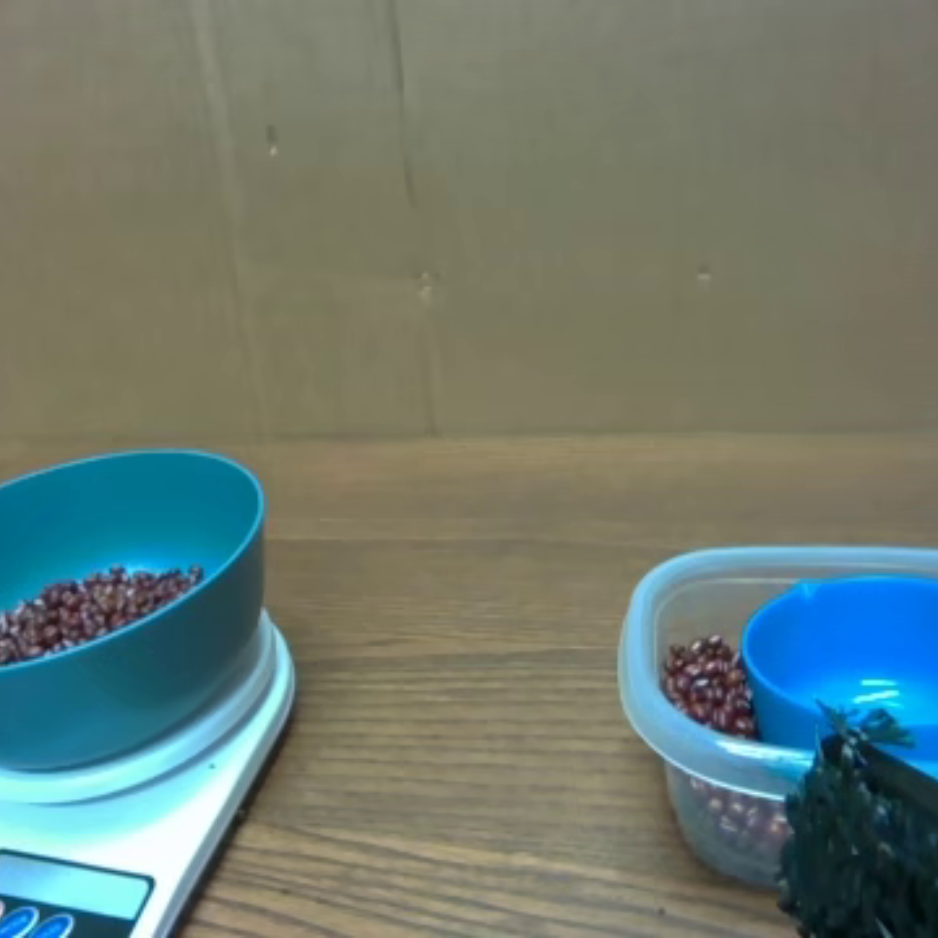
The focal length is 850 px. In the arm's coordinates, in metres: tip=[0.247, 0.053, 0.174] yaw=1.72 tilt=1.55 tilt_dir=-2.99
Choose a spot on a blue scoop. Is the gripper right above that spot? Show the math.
Blue scoop: at (928, 650)
Going straight down, the gripper lands: below the picture
Gap right in the picture ≈ 0.172 m
Gap up in the picture ≈ 0.171 m
Picture right, in the arm's axes = (cos(yaw), sin(yaw)) = (cos(1.72), sin(1.72)) = (-0.149, 0.989)
Picture up, in the arm's axes = (-sin(yaw), cos(yaw)) = (-0.989, -0.149)
Move = gap right × picture right + gap up × picture up = 0.172 × (-0.149, 0.989) + 0.171 × (-0.989, -0.149) = (-0.195, 0.145) m
New position = tip + move = (0.247, 0.053) + (-0.195, 0.145) = (0.052, 0.198) m
Distance to move = √((-0.195)² + 0.145²) = 0.243 m
Lined up (within 0.02 m)? 0.243 ≥ 0.02, so no
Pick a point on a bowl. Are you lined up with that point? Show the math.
Bowl: at (152, 509)
Going straight down, the gripper lands: below the picture
Gap right in the picture ≈ -0.138 m
Gap up in the picture ≈ 0.298 m
Picture right, in the arm's axes = (cos(yaw), sin(yaw)) = (cos(1.72), sin(1.72)) = (-0.149, 0.989)
Picture up, in the arm's axes = (-sin(yaw), cos(yaw)) = (-0.989, -0.149)
Move = gap right × picture right + gap up × picture up = -0.138 × (-0.149, 0.989) + 0.298 × (-0.989, -0.149) = (-0.274, -0.181) m
New position = tip + move = (0.247, 0.053) + (-0.274, -0.181) = (-0.027, -0.128) m
Distance to move = √((-0.274)² + (-0.181)²) = 0.328 m
Lined up (within 0.02 m)? 0.328 ≥ 0.02, so no
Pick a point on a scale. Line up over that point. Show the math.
Scale: at (105, 832)
Going straight down, the gripper lands: below the picture
Gap right in the picture ≈ -0.128 m
Gap up in the picture ≈ 0.148 m
Picture right, in the arm's axes = (cos(yaw), sin(yaw)) = (cos(1.72), sin(1.72)) = (-0.149, 0.989)
Picture up, in the arm's axes = (-sin(yaw), cos(yaw)) = (-0.989, -0.149)
Move = gap right × picture right + gap up × picture up = -0.128 × (-0.149, 0.989) + 0.148 × (-0.989, -0.149) = (-0.127, -0.149) m
New position = tip + move = (0.247, 0.053) + (-0.127, -0.149) = (0.120, -0.096) m
Distance to move = √((-0.127)² + (-0.149)²) = 0.196 m
Lined up to begin with (within 0.02 m)? 0.196 ≥ 0.02, so no
